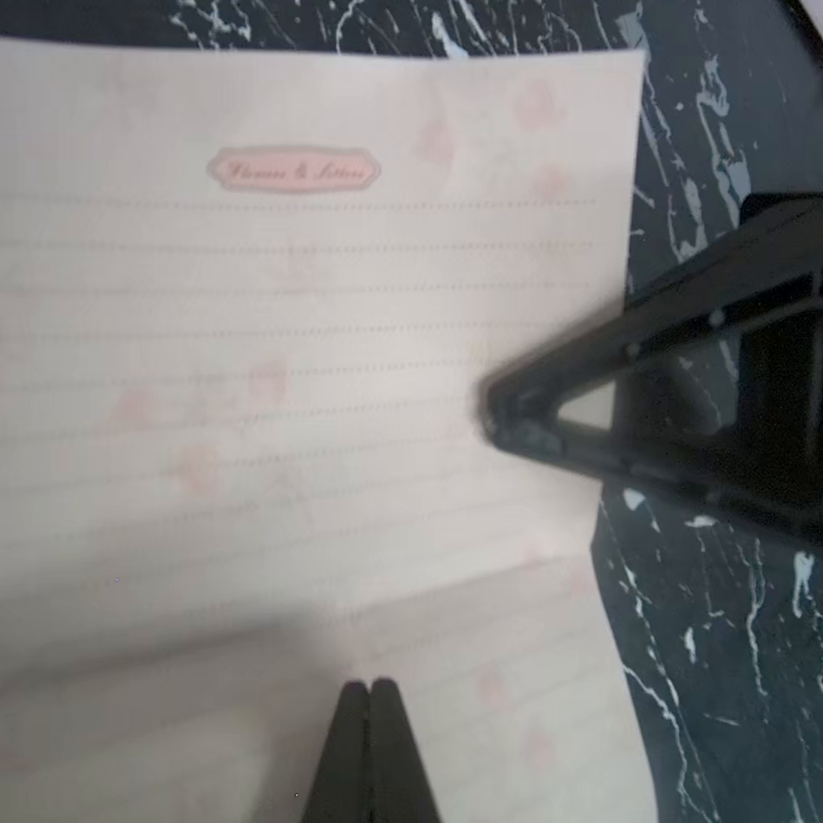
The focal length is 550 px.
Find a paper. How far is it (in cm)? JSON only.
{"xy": [223, 262], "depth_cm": 10.7}
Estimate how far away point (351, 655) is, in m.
0.108
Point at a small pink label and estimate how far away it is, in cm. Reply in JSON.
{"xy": [251, 167], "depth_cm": 11.3}
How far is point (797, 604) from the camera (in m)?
0.179
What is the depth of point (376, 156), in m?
0.126
